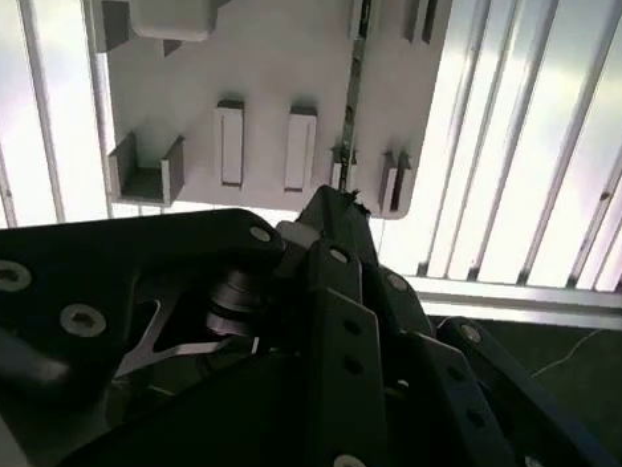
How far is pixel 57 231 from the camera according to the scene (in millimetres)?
83

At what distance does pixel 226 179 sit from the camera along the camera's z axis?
1.174ft

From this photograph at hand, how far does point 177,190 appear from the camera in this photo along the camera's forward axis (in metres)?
0.347

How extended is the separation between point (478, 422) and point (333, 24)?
0.281 metres

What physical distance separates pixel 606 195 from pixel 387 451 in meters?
0.377

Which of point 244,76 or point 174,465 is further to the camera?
point 244,76

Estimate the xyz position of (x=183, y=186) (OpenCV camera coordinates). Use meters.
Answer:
(-0.090, -0.033, 0.371)

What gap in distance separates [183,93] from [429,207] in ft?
0.619

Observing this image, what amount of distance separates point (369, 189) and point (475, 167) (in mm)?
76

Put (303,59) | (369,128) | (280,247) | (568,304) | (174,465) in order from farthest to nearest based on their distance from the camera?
(568,304) → (369,128) → (303,59) → (280,247) → (174,465)

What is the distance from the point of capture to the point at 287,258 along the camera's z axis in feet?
0.391

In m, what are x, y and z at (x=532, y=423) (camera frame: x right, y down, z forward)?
(0.043, 0.037, 0.101)

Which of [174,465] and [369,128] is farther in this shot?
[369,128]

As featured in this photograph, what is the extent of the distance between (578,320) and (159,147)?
1.166 ft

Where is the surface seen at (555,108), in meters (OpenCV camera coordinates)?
(0.161, -0.082, 0.349)

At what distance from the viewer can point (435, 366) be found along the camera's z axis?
9.3 centimetres

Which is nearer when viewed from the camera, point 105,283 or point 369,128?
point 105,283

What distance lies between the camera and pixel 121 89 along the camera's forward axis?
0.338m

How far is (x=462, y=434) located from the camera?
3.05 inches

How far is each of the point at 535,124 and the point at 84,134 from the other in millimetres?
307

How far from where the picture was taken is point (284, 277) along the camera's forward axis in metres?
0.112

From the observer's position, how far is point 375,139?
0.352 meters

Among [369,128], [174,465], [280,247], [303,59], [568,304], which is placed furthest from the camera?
[568,304]
